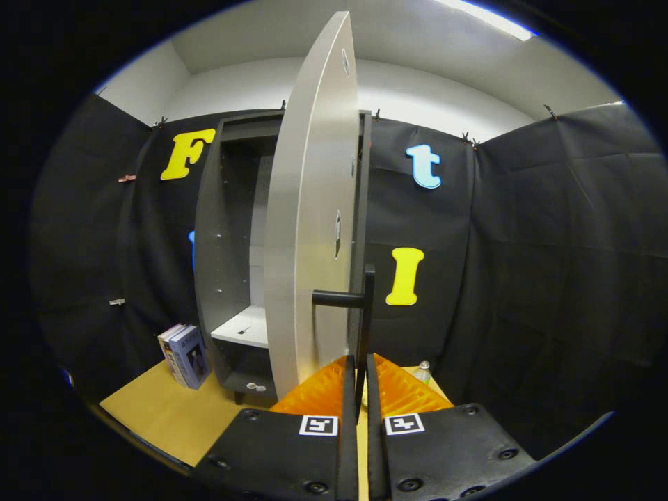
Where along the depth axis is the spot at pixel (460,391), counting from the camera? about 32.6 inches
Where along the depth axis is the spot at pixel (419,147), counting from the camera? about 35.5 inches
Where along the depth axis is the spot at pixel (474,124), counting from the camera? about 35.6 inches
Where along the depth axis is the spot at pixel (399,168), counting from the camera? about 36.0 inches
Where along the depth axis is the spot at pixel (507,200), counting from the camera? about 29.1 inches
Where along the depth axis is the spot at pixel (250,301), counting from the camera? about 28.0 inches
